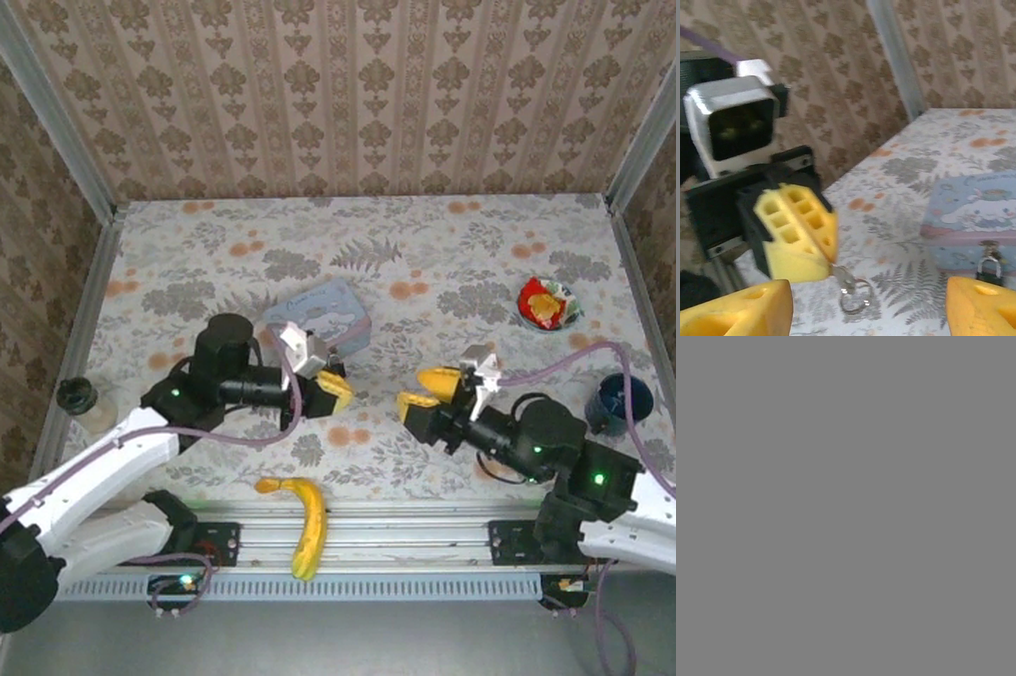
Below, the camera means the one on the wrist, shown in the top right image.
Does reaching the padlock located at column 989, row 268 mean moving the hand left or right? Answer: right
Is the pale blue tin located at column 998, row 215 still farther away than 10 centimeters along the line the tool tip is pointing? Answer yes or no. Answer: yes
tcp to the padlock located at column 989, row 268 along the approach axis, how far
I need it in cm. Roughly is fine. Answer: 21 centimeters
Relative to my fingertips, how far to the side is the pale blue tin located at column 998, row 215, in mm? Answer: 167 millimeters to the right
